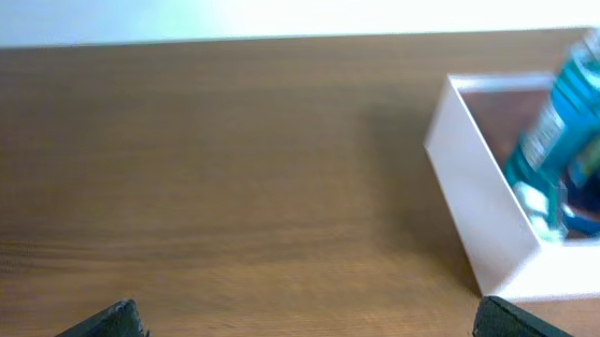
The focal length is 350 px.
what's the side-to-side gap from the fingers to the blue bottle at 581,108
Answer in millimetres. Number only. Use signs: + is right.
212

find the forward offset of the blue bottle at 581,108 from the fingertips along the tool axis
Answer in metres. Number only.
0.205

